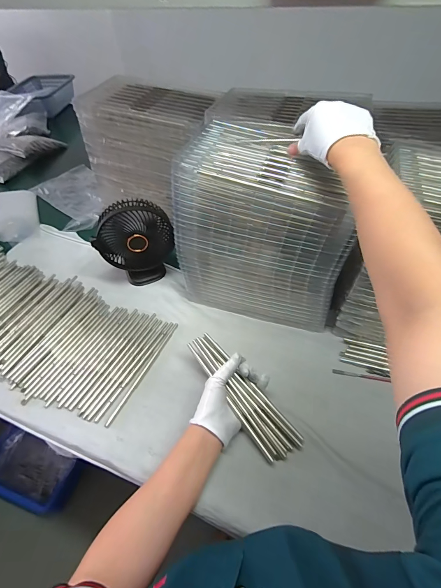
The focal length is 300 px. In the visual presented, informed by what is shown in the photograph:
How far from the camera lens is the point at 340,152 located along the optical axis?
13.34 inches

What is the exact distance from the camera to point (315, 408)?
1.558ft

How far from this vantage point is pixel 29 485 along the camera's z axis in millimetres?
953

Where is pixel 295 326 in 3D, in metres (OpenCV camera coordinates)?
(0.145, 0.063, 0.578)

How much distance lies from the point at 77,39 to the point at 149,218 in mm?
1804

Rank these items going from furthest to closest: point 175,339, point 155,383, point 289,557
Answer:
point 175,339, point 155,383, point 289,557

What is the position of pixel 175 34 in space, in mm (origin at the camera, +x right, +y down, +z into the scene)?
(-246, -1405, 1615)

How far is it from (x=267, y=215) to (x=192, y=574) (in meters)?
0.413

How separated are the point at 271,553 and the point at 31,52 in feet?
7.958

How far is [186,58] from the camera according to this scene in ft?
5.395

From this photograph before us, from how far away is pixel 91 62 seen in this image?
69.42 inches

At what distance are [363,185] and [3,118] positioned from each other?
4.776 ft

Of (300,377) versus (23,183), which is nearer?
(300,377)

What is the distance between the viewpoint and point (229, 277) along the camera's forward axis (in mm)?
543

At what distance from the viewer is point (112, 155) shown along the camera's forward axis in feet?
2.162

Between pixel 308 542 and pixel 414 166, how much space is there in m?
0.467

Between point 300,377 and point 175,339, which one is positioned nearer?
point 300,377

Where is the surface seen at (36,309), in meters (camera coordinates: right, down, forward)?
(-0.377, 0.031, 0.611)

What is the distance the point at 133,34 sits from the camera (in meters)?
1.661

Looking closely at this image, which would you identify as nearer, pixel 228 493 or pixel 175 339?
pixel 228 493

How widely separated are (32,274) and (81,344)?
24.0 centimetres

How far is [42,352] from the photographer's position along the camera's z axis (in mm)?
549

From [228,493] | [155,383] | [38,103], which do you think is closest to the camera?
[228,493]
